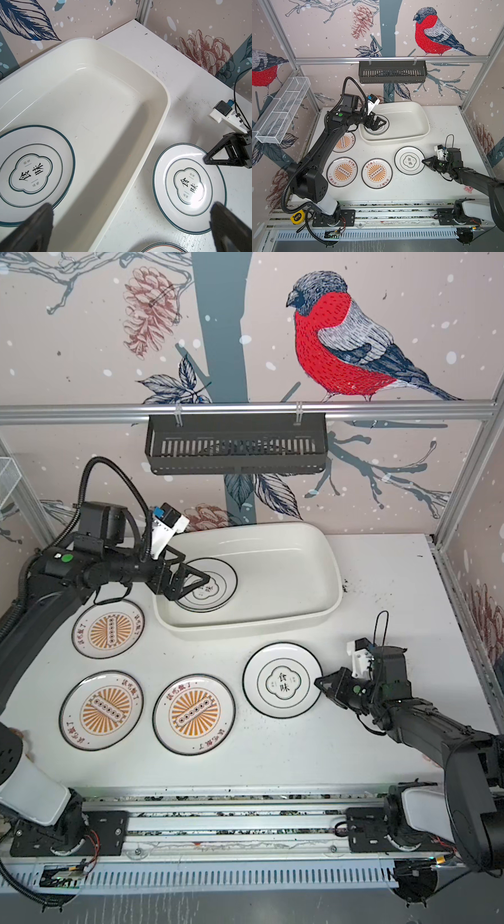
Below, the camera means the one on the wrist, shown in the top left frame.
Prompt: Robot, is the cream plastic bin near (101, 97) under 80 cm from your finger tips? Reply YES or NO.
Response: YES

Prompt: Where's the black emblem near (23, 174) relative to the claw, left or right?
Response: left

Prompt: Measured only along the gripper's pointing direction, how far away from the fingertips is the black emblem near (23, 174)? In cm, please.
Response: 18.2 cm

